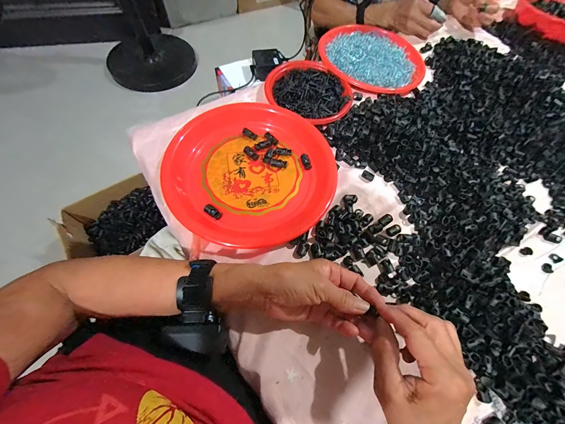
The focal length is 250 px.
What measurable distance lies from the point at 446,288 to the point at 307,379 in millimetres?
212

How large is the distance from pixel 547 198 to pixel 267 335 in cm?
51.3

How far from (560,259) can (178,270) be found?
1.758ft

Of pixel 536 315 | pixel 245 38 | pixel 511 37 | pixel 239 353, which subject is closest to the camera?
pixel 239 353

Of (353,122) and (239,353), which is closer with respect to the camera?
(239,353)

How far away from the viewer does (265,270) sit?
0.268 meters

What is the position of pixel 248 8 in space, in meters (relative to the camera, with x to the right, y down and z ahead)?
(-0.188, -1.106, 1.354)

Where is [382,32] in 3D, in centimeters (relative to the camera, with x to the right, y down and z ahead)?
(22.6, -40.3, 56.0)

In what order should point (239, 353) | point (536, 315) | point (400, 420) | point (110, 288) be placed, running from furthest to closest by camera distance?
point (536, 315) > point (239, 353) > point (110, 288) > point (400, 420)

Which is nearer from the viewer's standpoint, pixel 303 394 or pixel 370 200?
pixel 303 394

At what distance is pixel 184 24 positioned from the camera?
1.221 m

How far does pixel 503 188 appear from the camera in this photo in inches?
15.94

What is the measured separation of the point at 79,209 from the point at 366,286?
796mm

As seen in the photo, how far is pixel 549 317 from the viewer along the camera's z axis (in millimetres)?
336

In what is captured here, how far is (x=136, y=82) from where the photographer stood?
114.5cm

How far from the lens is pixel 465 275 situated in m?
0.319

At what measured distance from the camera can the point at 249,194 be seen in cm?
38.0

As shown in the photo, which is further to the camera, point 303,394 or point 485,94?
point 485,94

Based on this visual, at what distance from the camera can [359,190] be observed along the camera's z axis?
402 mm

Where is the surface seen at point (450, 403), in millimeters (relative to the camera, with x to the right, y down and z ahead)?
(137, 157, 203)

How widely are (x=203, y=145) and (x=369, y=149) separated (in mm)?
275

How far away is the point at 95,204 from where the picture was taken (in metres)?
0.728

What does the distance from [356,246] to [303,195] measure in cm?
10.9
